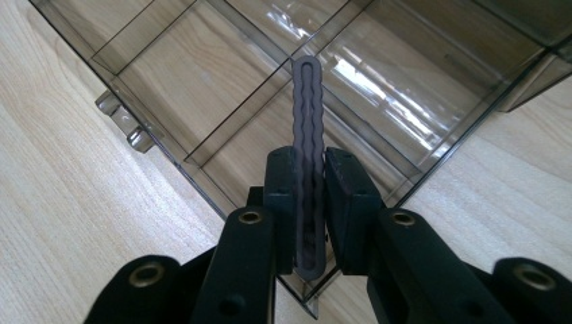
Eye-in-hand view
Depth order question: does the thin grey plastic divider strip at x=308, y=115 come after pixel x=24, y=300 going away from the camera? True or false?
False.
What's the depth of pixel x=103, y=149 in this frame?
~14.9 centimeters.
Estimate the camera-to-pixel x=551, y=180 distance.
~12.6 centimeters.
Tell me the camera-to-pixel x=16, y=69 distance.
~16.5 centimeters.
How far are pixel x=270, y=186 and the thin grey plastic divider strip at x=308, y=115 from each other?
~3.1 centimeters.
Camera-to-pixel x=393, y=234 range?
~6.5 centimeters.
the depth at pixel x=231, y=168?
~14.1 centimeters.
